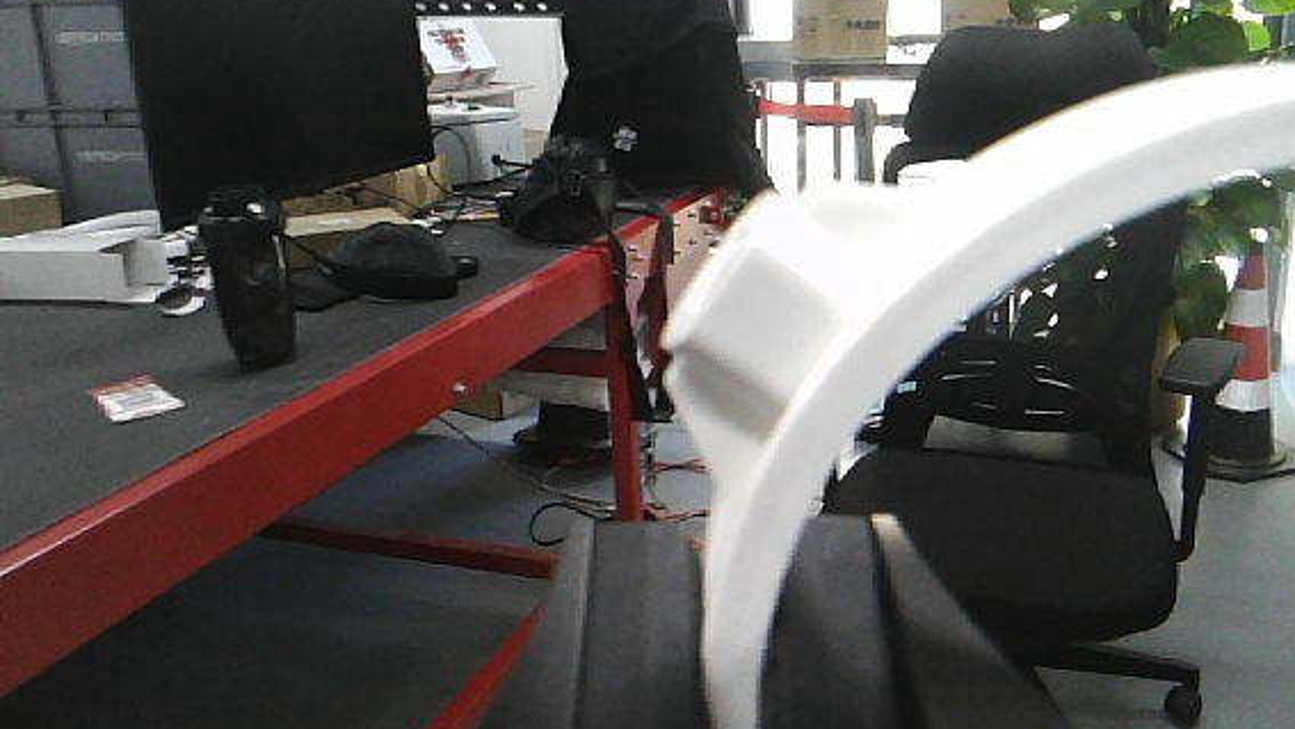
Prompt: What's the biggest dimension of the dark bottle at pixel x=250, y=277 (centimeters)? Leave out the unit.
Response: 21.5

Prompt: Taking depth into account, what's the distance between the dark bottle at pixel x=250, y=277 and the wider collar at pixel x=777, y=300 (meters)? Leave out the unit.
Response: 1.314

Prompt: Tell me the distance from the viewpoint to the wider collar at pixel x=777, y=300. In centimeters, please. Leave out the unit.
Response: 8.9

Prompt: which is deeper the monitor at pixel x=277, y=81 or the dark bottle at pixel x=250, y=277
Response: monitor

